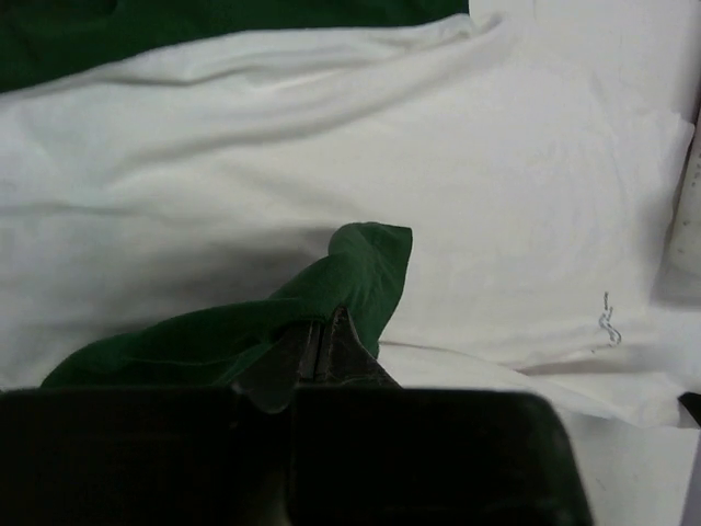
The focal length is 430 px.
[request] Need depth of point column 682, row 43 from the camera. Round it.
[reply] 45 cm
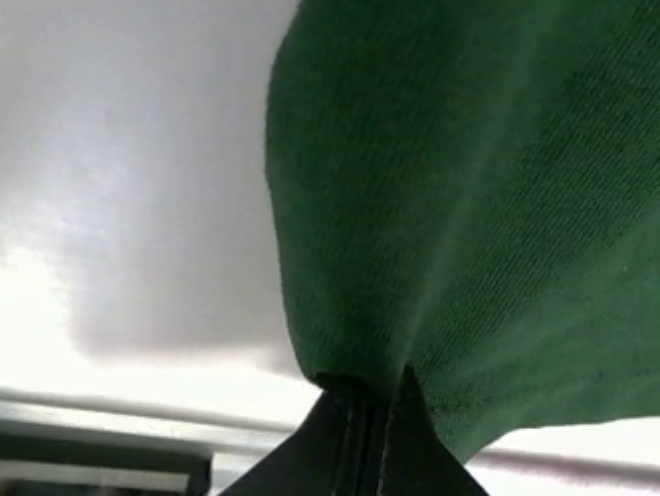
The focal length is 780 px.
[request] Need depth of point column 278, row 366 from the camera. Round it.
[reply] 17 cm
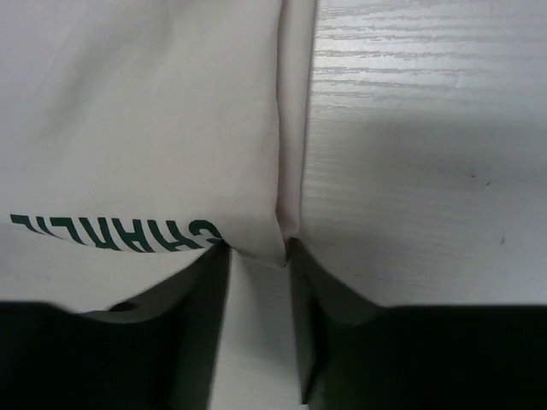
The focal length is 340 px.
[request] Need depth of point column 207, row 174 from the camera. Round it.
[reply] 15 cm
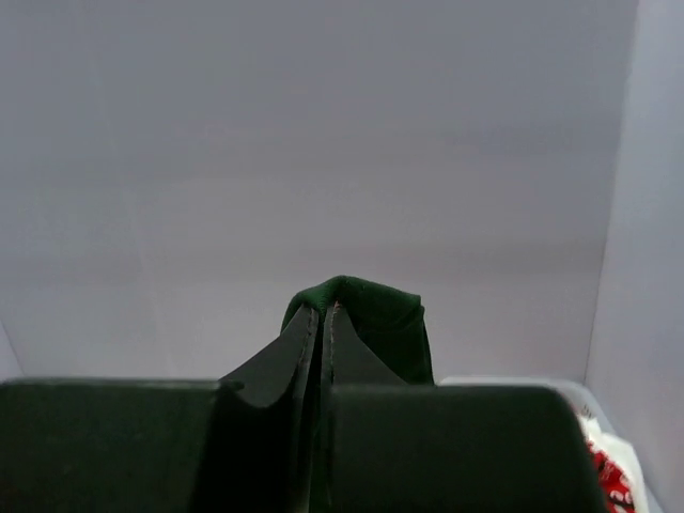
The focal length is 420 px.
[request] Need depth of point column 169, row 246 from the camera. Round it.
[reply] 78 cm
